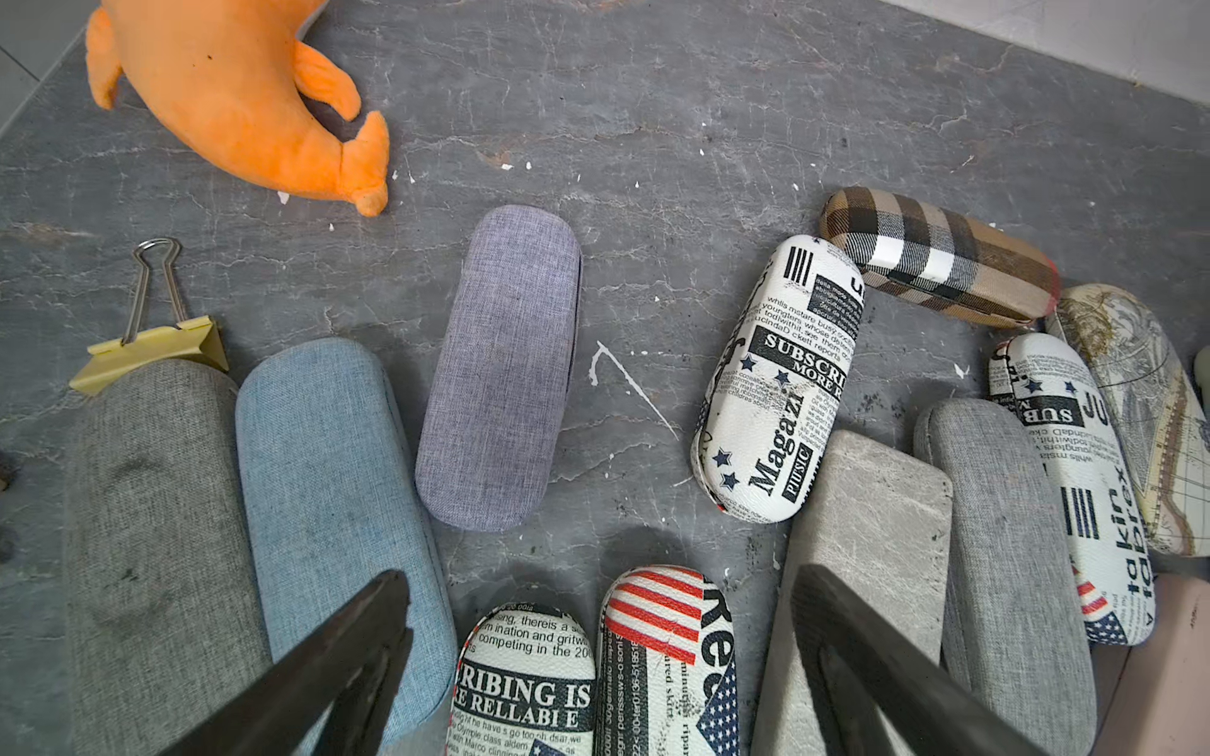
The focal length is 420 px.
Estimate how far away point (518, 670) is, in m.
0.17
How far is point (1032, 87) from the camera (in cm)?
38.6
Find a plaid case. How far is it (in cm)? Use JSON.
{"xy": [930, 256], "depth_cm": 25.8}
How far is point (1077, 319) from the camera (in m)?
0.28
